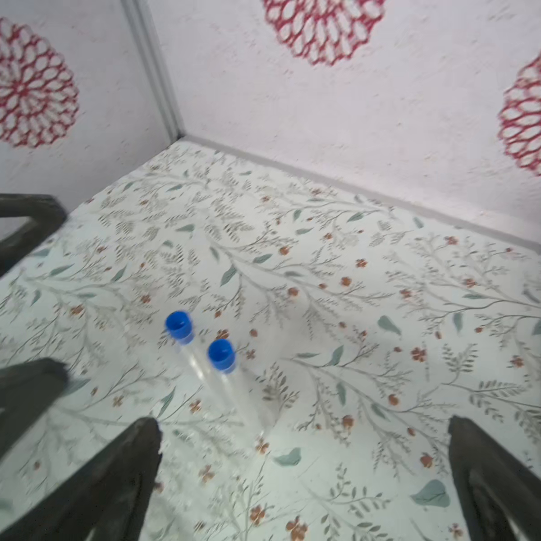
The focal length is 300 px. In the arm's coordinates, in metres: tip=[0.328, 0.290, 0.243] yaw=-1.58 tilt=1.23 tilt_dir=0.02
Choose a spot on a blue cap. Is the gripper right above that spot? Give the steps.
Blue cap: pixel (222, 354)
Going straight down, the gripper lands at: (324, 520)
Gap right in the picture ≈ -0.054 m
Gap up in the picture ≈ 0.061 m
Picture right, in the arm's axes = (cos(yaw), sin(yaw)) = (cos(-1.58), sin(-1.58)) = (-0.009, -1.000)
Picture up, in the arm's axes = (-sin(yaw), cos(yaw)) = (1.000, -0.009)
Move = gap right × picture right + gap up × picture up = -0.054 × (-0.009, -1.000) + 0.061 × (1.000, -0.009) = (0.061, 0.053) m
Goal = tip + move = (0.328, 0.290) + (0.061, 0.053) = (0.389, 0.343) m
Distance to move = √(0.061² + 0.053²) = 0.081 m
Lined up (within 0.02 m)? 0.081 ≥ 0.02, so no
